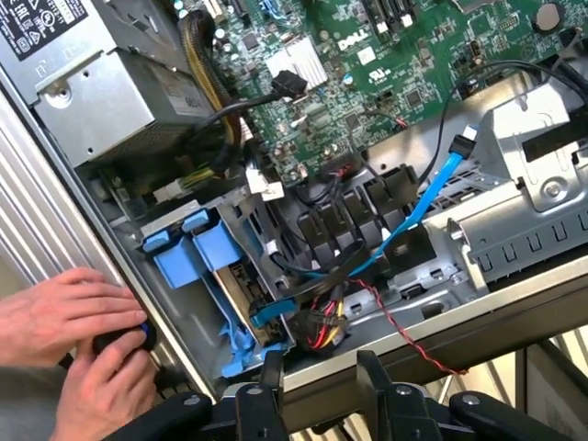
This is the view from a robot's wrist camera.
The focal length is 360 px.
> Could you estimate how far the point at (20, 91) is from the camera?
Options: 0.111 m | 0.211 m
0.211 m
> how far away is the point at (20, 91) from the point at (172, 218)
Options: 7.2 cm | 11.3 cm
11.3 cm
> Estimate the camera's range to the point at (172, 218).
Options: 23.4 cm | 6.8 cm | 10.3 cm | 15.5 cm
23.4 cm
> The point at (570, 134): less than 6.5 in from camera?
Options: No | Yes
No
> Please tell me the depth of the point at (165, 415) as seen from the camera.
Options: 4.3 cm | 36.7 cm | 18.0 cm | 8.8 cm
8.8 cm
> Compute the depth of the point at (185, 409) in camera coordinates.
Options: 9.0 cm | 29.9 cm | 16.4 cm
9.0 cm
